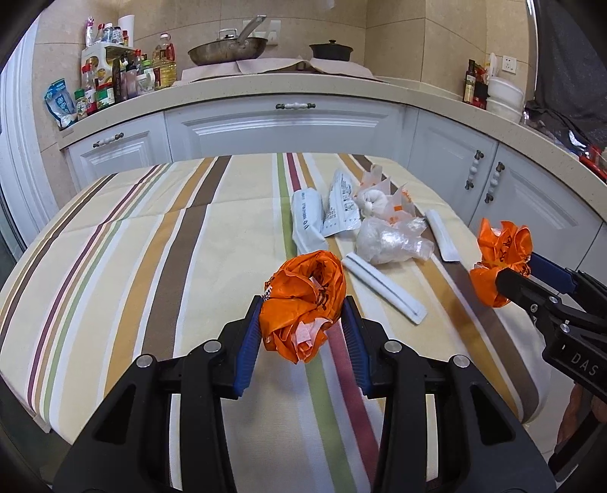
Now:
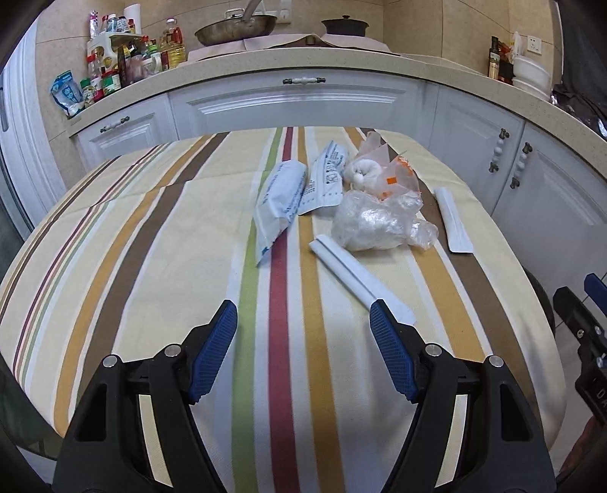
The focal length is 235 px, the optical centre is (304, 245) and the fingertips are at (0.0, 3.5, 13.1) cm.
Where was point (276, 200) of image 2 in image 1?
[314, 225]
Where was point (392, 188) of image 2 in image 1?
[398, 214]
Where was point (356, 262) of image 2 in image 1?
[381, 274]
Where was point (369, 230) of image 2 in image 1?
[389, 248]
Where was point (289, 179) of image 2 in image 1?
[313, 207]
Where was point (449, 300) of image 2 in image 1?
[448, 297]
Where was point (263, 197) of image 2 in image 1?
[301, 223]
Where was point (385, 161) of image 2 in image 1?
[387, 191]
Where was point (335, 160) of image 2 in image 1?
[347, 190]
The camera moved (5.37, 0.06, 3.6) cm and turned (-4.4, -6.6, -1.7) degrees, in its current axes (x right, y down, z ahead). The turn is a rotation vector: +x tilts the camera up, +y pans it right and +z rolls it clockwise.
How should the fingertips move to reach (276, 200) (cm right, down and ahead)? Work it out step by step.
In image 1: (314, 225)
Lens distortion: small
Without the rotation = (314, 225) rotated by (4.4, 6.6, 1.7) degrees = (342, 207)
Parallax in x = 342 − 276 = 66 px
Pixels from centre = 342 − 304 = 38 px
Depth = (focal length × move right − pixels from centre × move ahead) / parallax = (235 × 5.37 − 38 × 3.6) / 66 = (1261.95 − 136.8) / 66 = 1125.15 / 66 = 17.0 cm
Right of the camera = (x − centre x) × depth / focal length = (276 − 304) × 17.0 / 235 = -2.0 cm
Down from the camera = (y − centre y) × depth / focal length = (200 − 245) × 17.0 / 235 = -3.3 cm
From the fingertips = (right, down, depth) − fingertips = (-2.0, -3.3, 17.0) − (0.0, 3.5, 13.1) = (-2.0, -6.8, 3.9) cm
Between the fingers? no
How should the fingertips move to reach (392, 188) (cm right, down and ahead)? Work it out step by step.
In image 1: (398, 214)
Lens distortion: small
Without the rotation = (398, 214) rotated by (4.4, 6.6, 1.7) degrees = (434, 197)
Parallax in x = 434 − 392 = 42 px
Pixels from centre = 434 − 304 = 130 px
Depth = (focal length × move right − pixels from centre × move ahead) / parallax = (235 × 5.37 − 130 × 3.6) / 42 = (1261.95 − 468) / 42 = 793.95 / 42 = 18.9 cm
Right of the camera ≈ 7.6 cm
Down from the camera ≈ -4.9 cm
From the fingertips = (right, down, depth) − fingertips = (7.6, -4.9, 18.9) − (0.0, 3.5, 13.1) = (7.6, -8.4, 5.8) cm
Between the fingers? no
